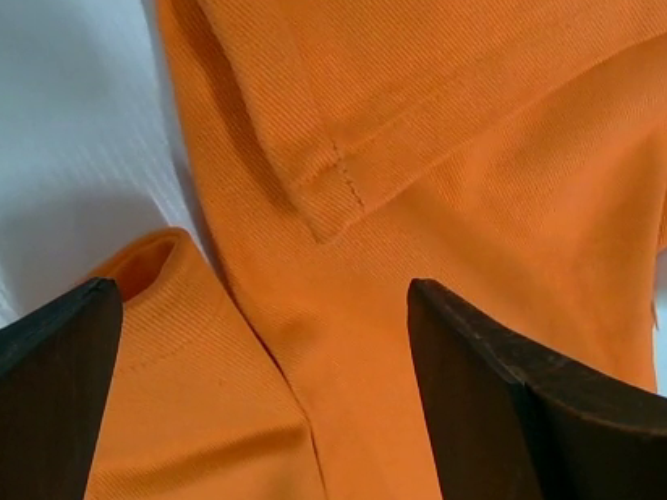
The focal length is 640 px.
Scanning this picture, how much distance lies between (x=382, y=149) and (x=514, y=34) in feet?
0.20

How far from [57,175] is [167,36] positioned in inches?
2.02

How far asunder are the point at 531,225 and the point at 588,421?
8.09 inches

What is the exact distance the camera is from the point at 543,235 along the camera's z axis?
269 mm

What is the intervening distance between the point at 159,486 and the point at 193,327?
3.31 inches

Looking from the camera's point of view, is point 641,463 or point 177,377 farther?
point 177,377

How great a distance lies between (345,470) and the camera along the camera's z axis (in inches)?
11.03

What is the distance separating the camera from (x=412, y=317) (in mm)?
147

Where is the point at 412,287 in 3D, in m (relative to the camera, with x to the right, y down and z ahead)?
(0.018, 0.008, 0.147)

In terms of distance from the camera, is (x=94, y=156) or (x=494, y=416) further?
(x=94, y=156)

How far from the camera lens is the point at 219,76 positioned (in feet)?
0.58

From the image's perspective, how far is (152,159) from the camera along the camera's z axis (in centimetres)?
18.7

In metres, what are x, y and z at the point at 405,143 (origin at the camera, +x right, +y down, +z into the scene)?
(0.023, -0.034, 0.203)

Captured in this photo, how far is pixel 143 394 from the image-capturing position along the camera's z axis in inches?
7.58

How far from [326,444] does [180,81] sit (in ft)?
0.52

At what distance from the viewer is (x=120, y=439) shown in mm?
210

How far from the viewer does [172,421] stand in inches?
8.37

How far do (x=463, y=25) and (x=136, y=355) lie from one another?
14.1cm

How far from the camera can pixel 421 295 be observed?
5.35 inches

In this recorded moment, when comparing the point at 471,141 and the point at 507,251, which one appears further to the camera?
the point at 507,251

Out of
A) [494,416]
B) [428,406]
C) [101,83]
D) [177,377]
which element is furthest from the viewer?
[177,377]

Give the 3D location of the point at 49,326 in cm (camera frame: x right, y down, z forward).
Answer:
(-4.9, 1.3, 10.7)

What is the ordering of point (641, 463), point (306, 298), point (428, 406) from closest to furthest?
point (641, 463)
point (428, 406)
point (306, 298)
